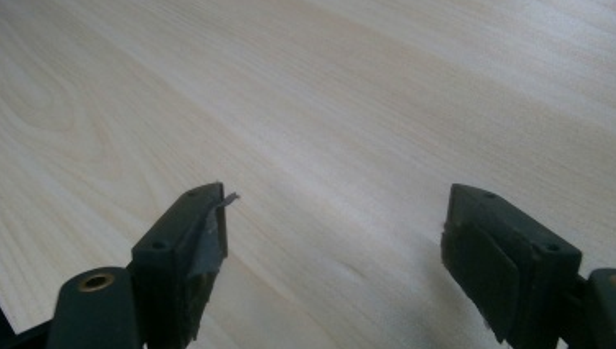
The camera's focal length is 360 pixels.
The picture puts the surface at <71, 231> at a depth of 14 cm.
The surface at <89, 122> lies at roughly 17 cm from the camera.
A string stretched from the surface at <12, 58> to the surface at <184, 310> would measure 22 cm.
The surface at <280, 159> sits 15 cm from the camera.
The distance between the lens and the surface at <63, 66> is 20 cm.
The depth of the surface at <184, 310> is 7 cm.
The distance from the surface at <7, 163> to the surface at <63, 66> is 6 cm.
